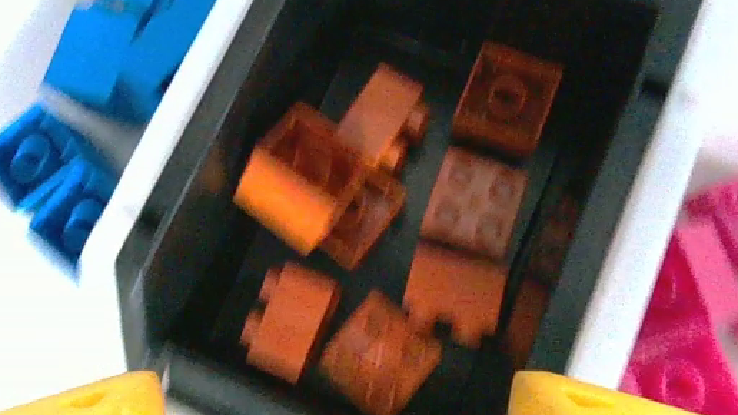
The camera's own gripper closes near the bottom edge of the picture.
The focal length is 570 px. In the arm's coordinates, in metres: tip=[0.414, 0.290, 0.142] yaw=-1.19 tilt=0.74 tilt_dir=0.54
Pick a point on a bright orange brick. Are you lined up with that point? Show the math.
Bright orange brick: pixel (296, 175)
Going straight down, the gripper lands at: (379, 372)
Gap right in the image ≈ -0.025 m
Gap up in the image ≈ 0.065 m
Image right, in the arm's axes = (cos(yaw), sin(yaw)) = (cos(-1.19), sin(-1.19)) = (0.372, -0.928)
Image up, in the arm's axes = (-sin(yaw), cos(yaw)) = (0.928, 0.372)
Move = gap right × image right + gap up × image up = -0.025 × (0.372, -0.928) + 0.065 × (0.928, 0.372) = (0.051, 0.047) m
Target = tip + move = (0.414, 0.290) + (0.051, 0.047) = (0.465, 0.337) m
Distance to move = √(0.051² + 0.047²) = 0.069 m
Lined up (within 0.02 m)? 0.069 ≥ 0.02, so no
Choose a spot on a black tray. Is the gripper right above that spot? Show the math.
Black tray: pixel (178, 205)
Going straight down, the gripper lands at: (379, 372)
Gap right in the image ≈ -0.052 m
Gap up in the image ≈ 0.048 m
Image right, in the arm's axes = (cos(yaw), sin(yaw)) = (cos(-1.19), sin(-1.19)) = (0.372, -0.928)
Image up, in the arm's axes = (-sin(yaw), cos(yaw)) = (0.928, 0.372)
Move = gap right × image right + gap up × image up = -0.052 × (0.372, -0.928) + 0.048 × (0.928, 0.372) = (0.025, 0.066) m
Target = tip + move = (0.414, 0.290) + (0.025, 0.066) = (0.439, 0.356) m
Distance to move = √(0.025² + 0.066²) = 0.071 m
Lined up (within 0.02 m)? 0.071 ≥ 0.02, so no
